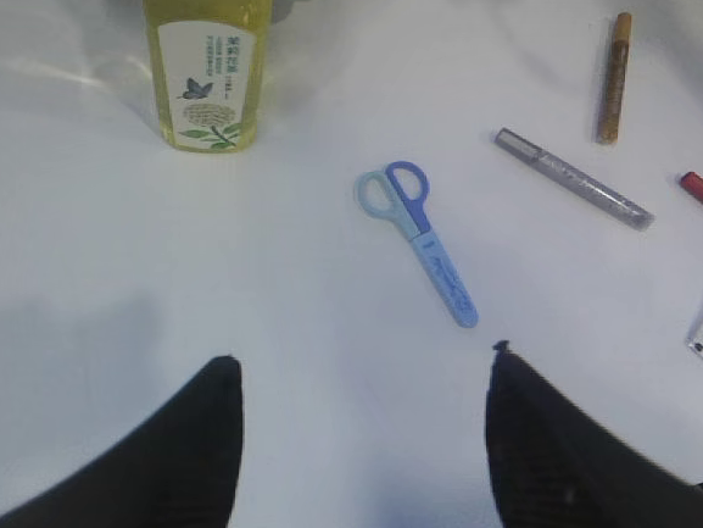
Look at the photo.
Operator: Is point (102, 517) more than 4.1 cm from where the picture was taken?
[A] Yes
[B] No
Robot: A
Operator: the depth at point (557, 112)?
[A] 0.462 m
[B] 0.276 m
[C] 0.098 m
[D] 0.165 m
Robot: A
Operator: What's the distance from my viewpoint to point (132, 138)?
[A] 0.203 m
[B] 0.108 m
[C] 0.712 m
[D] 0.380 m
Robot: D
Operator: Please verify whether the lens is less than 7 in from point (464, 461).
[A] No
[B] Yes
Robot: A
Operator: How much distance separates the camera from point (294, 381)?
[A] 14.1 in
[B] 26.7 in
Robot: A
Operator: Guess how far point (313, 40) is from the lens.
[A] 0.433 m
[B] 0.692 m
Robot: A
